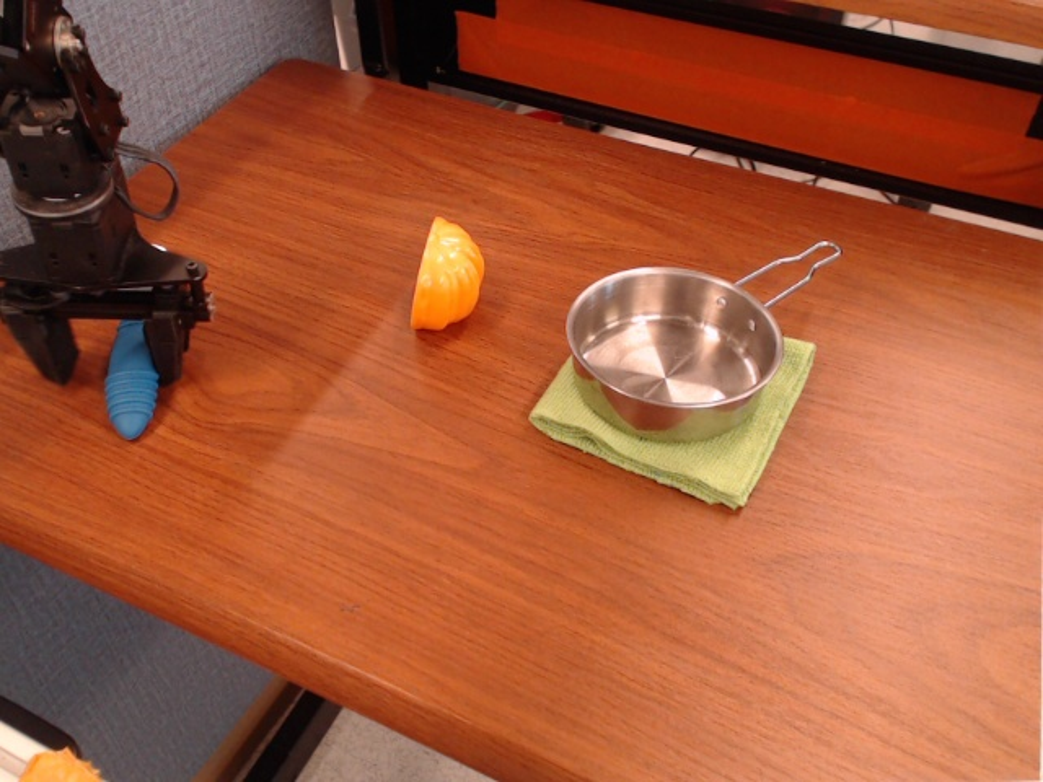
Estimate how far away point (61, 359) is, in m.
0.480
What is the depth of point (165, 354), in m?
0.468
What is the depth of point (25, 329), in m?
0.451
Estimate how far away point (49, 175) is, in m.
0.395
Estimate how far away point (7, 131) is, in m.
0.379
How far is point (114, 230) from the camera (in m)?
0.438
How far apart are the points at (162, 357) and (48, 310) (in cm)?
5.4
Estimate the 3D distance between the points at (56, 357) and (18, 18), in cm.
18.7
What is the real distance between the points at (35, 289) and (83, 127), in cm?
9.8
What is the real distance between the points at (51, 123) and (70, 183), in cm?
2.5
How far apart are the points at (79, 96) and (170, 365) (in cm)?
14.3
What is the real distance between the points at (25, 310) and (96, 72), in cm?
12.0
